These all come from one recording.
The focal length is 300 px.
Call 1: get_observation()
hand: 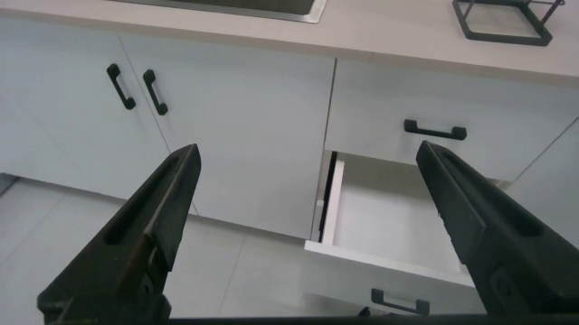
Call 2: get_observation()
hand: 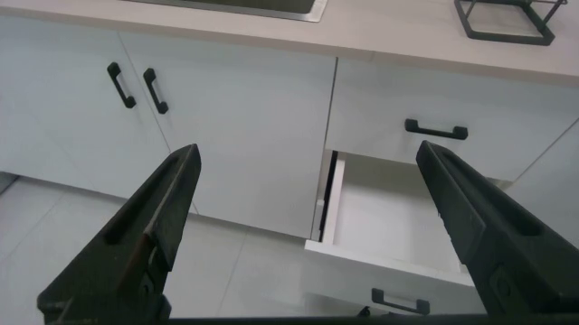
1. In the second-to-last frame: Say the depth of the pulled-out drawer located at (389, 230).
Roughly 701mm
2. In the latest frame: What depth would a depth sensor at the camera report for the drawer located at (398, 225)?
Roughly 708mm
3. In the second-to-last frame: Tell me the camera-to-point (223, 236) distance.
Roughly 1082mm
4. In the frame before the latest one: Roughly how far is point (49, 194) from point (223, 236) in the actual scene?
Roughly 733mm
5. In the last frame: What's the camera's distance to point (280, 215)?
Roughly 871mm
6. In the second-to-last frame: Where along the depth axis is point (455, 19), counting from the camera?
Roughly 511mm
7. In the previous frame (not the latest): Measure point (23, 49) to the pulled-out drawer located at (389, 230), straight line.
Roughly 869mm
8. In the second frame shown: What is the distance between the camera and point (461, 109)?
Roughly 476mm
